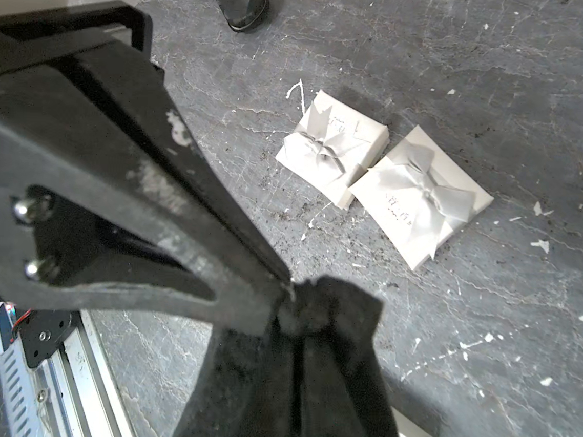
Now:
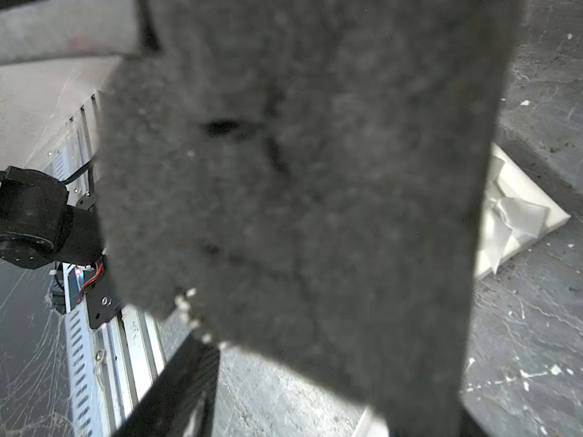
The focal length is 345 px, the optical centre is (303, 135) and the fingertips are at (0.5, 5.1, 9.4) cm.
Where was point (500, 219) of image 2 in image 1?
[435, 207]
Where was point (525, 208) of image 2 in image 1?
[455, 194]
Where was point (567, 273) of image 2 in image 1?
[494, 248]
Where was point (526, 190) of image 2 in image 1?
[455, 178]
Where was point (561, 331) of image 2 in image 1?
[492, 302]
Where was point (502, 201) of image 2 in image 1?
[435, 190]
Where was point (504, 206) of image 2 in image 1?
[437, 195]
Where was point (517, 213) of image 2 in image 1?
[448, 200]
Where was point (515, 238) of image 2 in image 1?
[448, 224]
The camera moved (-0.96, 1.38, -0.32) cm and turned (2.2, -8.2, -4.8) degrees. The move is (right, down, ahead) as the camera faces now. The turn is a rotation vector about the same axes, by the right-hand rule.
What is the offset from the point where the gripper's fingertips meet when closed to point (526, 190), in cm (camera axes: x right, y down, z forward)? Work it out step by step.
Match in image 1: (455, 178)
Lens distortion: small
Without the rotation = (455, 178) rotated by (-2.2, 8.2, 4.8) degrees = (514, 211)
Shift in y = 211 - 190 = 21 px
Pixels from centre = 211 - 135 = 76 px
Depth = (focal length * move down - pixels from centre * move ahead) / shift = (345 * 1.38 - 76 * (-0.32)) / 21 = (476.1 - (-24.32)) / 21 = 500.42 / 21 = 23.8 cm
Right of the camera ≈ 15.5 cm
Down from the camera ≈ 3.5 cm
Offset = (right, down, depth) - fingertips = (15.5, 3.5, 23.8) - (0.5, 5.1, 9.4) = (15.0, -1.6, 14.4) cm
Between the fingers? no
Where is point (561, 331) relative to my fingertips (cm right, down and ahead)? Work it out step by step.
Match in image 1: (492, 302)
Lens distortion: small
Without the rotation = (492, 302) rotated by (-2.2, 8.2, 4.8) degrees = (550, 355)
Shift in y = 355 - 331 = 24 px
Pixels from centre = 355 - 135 = 220 px
Depth = (focal length * move down - pixels from centre * move ahead) / shift = (345 * 1.38 - 220 * (-0.32)) / 24 = (476.1 - (-70.4)) / 24 = 546.5 / 24 = 22.8 cm
Right of the camera ≈ 17.2 cm
Down from the camera ≈ 12.1 cm
Offset = (right, down, depth) - fingertips = (17.2, 12.1, 22.8) - (0.5, 5.1, 9.4) = (16.7, 7.0, 13.4) cm
Between the fingers? no
